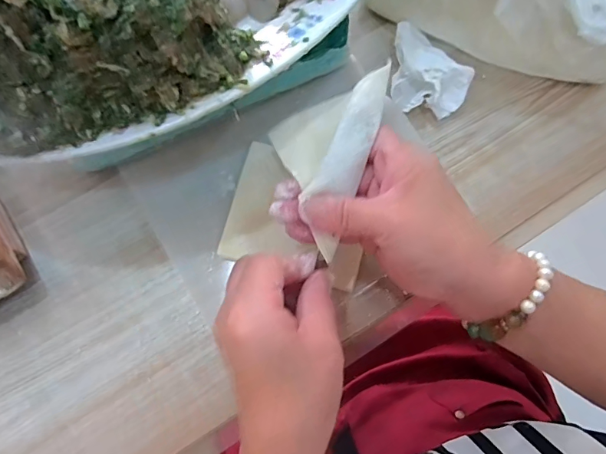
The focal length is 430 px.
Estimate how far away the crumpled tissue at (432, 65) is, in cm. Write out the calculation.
Opposite edges: (406, 21), (406, 113)
Real span ≈ 7.1 cm
Span in the image = 113 - 21 = 92 px
Depth = focal length * real span / span in the image = 430 * 7.1 / 92 = 33.2 cm
